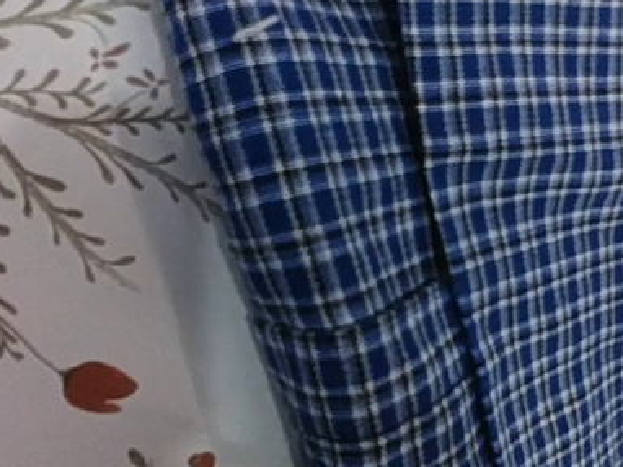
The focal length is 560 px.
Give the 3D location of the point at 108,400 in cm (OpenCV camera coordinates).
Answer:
(-3.4, 2.7, 8.5)

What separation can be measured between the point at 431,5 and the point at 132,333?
0.070 metres

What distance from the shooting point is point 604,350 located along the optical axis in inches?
4.17

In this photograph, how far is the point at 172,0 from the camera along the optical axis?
0.074 metres

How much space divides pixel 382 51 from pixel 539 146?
3.2cm

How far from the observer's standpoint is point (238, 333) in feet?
0.305

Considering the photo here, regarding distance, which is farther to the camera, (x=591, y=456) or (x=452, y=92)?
(x=591, y=456)

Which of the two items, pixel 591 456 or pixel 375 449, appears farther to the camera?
pixel 591 456

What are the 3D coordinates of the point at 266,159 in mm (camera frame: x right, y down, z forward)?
(-6, -10, 74)

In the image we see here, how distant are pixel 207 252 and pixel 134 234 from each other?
12mm

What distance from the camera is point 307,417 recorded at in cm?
8.3

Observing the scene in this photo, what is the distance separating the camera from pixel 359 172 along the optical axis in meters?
0.081

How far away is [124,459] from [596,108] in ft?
0.341

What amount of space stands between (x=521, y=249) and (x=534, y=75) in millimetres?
31

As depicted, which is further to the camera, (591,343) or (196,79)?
(591,343)

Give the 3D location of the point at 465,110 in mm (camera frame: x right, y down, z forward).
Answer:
(25, -20, 86)

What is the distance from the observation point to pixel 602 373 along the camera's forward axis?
0.107 m

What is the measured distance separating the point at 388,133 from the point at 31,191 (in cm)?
5.7

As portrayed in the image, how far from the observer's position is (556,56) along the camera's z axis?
3.42 inches

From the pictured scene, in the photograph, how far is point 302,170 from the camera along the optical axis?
7.5 cm

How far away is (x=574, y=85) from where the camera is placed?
8.9 cm
